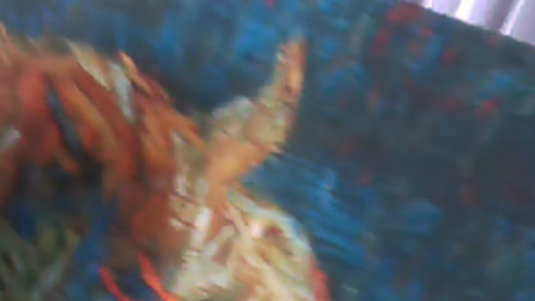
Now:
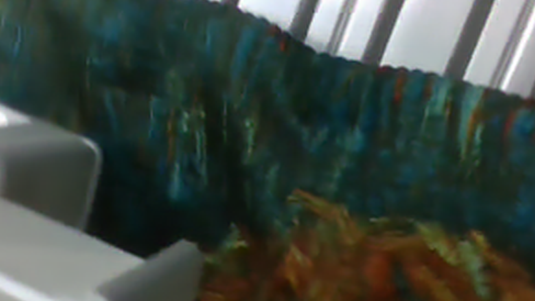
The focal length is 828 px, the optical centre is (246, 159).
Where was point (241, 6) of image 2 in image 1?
out of view
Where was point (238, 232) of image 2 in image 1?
out of view
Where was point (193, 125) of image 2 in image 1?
out of view
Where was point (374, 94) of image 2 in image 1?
out of view
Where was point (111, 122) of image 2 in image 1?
out of view
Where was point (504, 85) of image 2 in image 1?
out of view
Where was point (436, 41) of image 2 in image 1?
out of view
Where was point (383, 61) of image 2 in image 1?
out of view
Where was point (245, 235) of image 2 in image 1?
out of view
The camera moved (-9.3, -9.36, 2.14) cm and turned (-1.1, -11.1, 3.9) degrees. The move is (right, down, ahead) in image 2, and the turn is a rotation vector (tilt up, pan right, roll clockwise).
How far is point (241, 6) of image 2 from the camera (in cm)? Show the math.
Same point in image 1: out of view, so can't triangulate
Depth ≈ 41.9 cm
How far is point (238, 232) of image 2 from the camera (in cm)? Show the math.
Same point in image 1: out of view, so can't triangulate
Depth ≈ 42.4 cm
